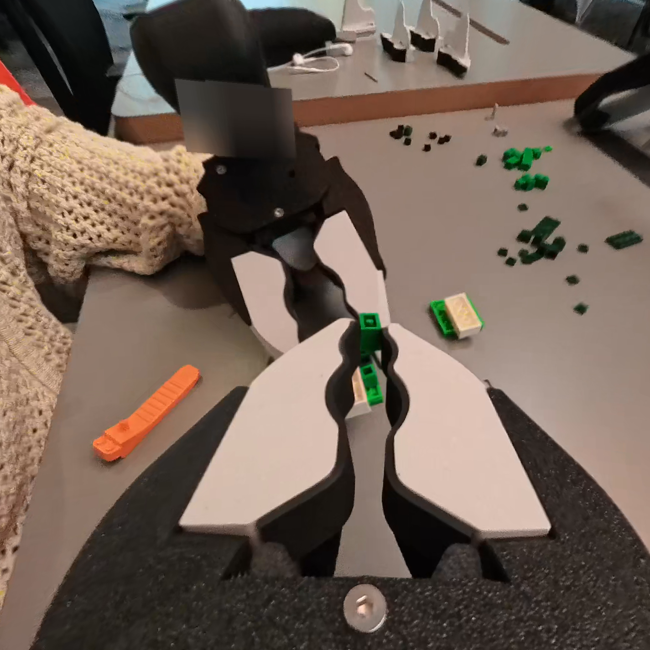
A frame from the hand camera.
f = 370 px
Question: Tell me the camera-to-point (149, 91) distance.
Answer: Looks like 0.532 m.

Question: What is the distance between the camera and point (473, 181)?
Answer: Around 0.405 m.

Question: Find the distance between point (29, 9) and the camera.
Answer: Depth: 0.824 m.

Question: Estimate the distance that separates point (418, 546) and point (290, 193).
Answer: Roughly 0.194 m in a straight line.

